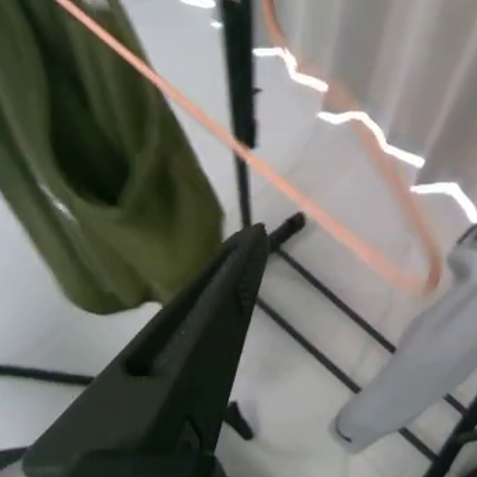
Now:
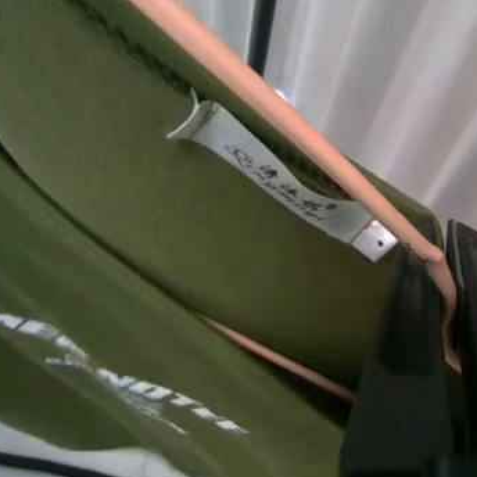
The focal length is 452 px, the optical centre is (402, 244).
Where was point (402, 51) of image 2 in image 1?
out of view
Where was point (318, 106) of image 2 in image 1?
[323, 51]
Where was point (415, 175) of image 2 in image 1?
[422, 105]
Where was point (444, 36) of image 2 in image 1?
out of view
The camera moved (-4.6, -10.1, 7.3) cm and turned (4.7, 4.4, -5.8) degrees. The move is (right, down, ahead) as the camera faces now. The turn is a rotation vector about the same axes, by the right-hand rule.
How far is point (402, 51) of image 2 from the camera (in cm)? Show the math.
Same point in image 1: out of view, so can't triangulate
Depth by eye ≈ 114.2 cm
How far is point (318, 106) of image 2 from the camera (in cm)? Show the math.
Same point in image 1: (323, 51)
Lens distortion: small
Corrected for the turn = (323, 51) rotated by (-4.7, -4.4, 5.8) degrees = (308, 82)
Disparity in y = 82 − 106 = -24 px
Pixels from centre = 82 − 244 = -162 px
Depth = (focal length × move down − pixels from centre × move ahead) ÷ disparity = (452 × (-10.1) − (-162) × 7.3) ÷ (-24) = (-4565.2 − (-1182.6)) ÷ (-24) = -3382.6 ÷ (-24) = 140.9 cm
